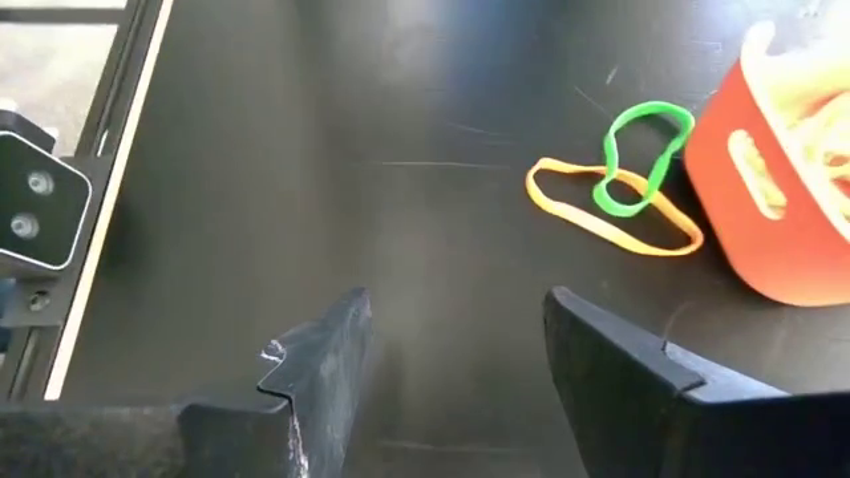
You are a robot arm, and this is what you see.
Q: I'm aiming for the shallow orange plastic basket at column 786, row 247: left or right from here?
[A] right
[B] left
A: A
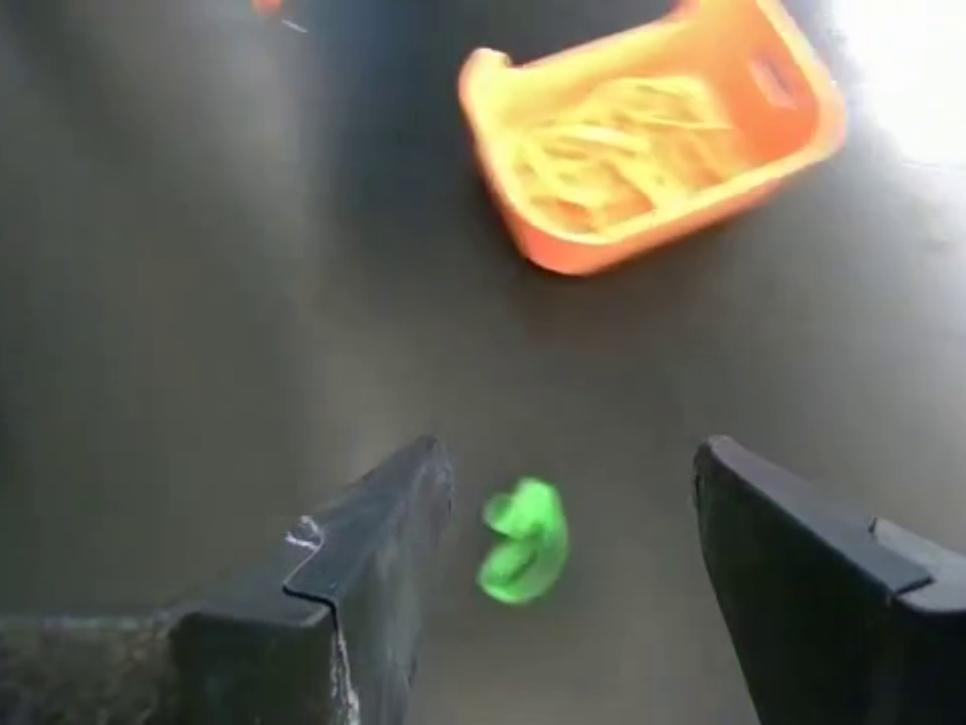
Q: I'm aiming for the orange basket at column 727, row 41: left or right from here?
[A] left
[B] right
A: B
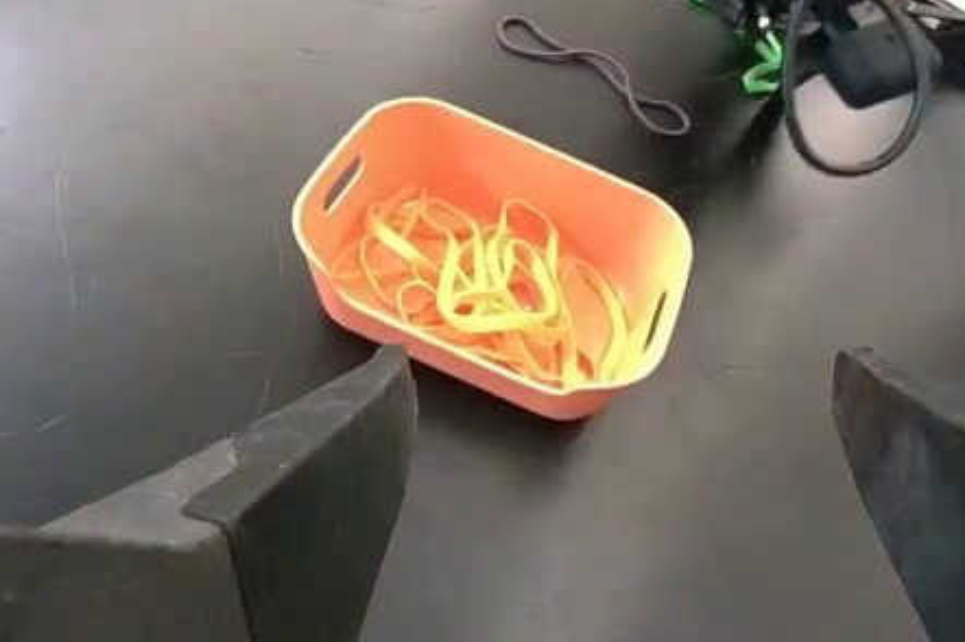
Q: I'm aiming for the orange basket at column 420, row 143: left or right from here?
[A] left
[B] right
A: A
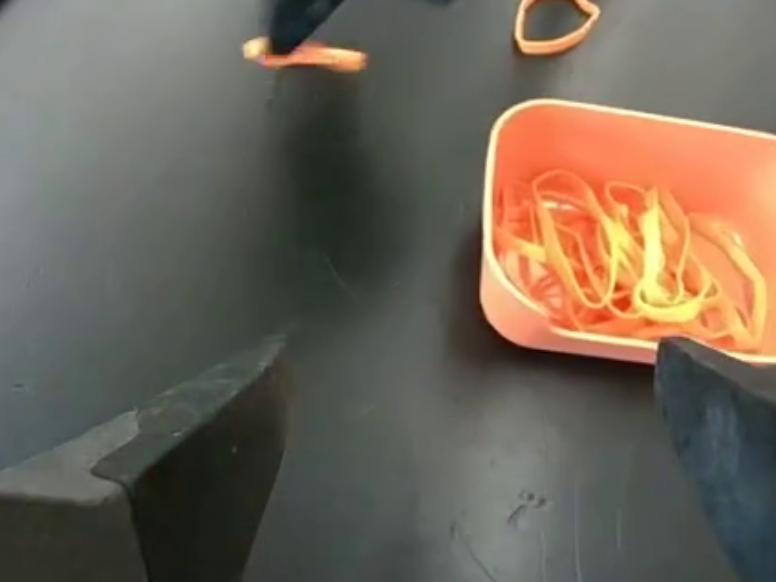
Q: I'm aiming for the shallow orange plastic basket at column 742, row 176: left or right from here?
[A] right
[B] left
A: A
